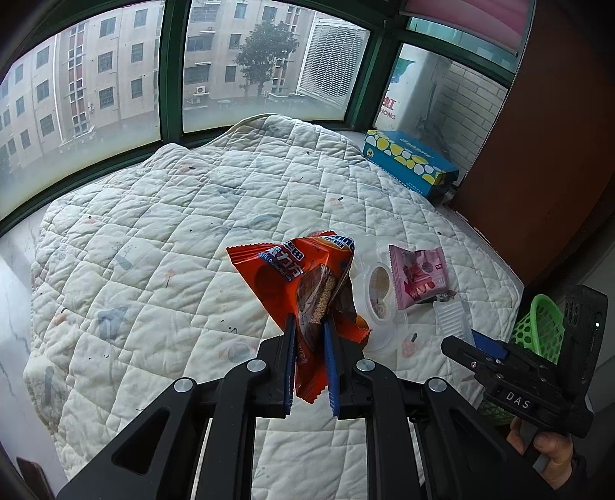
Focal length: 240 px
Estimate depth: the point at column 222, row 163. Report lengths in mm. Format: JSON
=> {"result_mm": 431}
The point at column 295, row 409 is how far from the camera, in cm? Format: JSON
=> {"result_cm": 19.2}
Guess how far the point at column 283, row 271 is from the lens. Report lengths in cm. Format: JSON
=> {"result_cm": 12.6}
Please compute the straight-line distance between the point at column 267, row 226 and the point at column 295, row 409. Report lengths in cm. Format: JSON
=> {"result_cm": 24.3}
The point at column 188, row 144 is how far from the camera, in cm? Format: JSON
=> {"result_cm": 47.0}
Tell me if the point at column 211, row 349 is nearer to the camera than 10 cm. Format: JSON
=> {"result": false}
